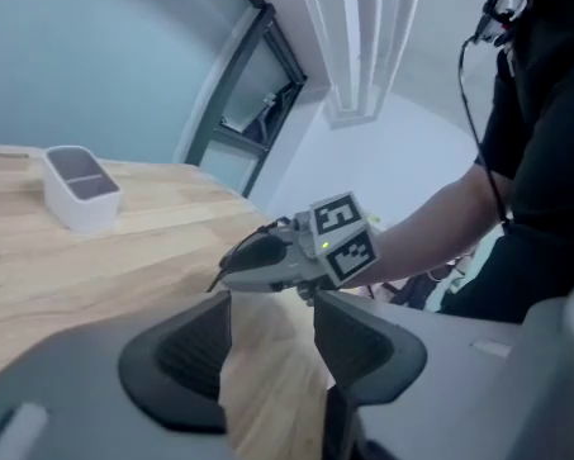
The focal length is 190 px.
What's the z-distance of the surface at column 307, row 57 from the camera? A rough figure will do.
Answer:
123cm.
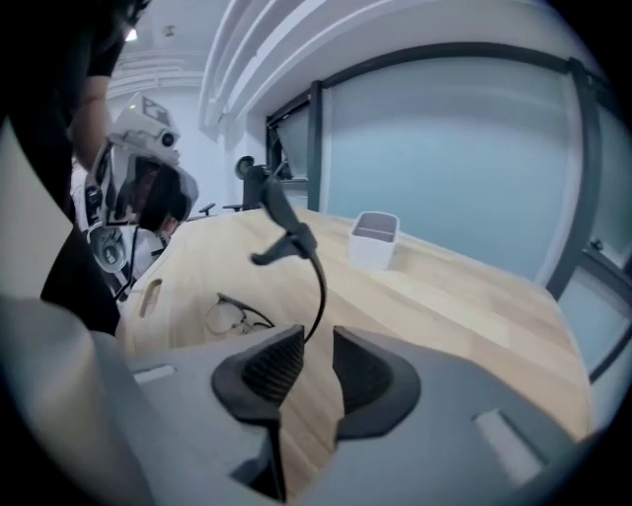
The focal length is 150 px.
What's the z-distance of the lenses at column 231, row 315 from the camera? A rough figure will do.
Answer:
18cm.
